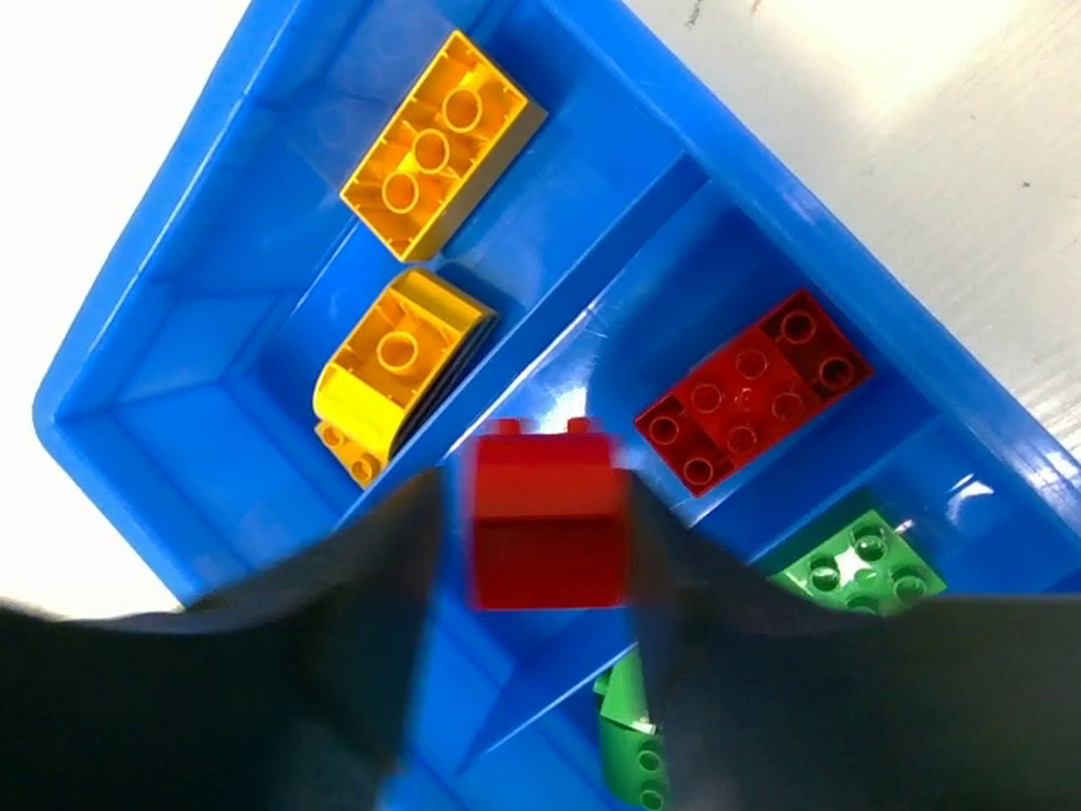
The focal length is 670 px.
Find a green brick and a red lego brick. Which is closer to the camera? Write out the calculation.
Green brick: at (862, 570), depth ~ 19.2 cm
Red lego brick: at (549, 548), depth ~ 13.9 cm
Depths: 13.9 < 19.2
Closer to the camera: red lego brick
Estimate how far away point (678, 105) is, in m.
0.125
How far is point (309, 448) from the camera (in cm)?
26.2
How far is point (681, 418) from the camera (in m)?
0.201
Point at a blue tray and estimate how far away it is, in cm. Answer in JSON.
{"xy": [147, 414], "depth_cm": 22.1}
